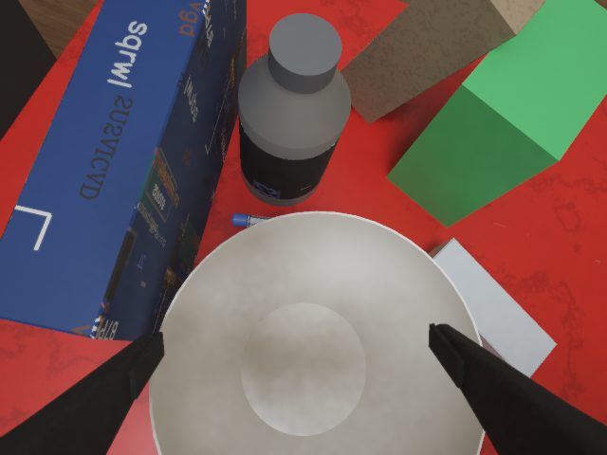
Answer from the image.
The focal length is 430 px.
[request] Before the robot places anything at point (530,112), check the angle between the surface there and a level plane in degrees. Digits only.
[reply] 0
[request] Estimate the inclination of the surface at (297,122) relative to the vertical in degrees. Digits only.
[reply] 31
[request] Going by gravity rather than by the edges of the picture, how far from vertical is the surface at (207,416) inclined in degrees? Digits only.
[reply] 31
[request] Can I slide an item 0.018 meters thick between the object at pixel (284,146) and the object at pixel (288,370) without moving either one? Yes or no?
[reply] yes
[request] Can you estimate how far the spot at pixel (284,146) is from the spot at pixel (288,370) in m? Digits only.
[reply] 0.135
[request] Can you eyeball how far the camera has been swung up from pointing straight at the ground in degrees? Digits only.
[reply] 17
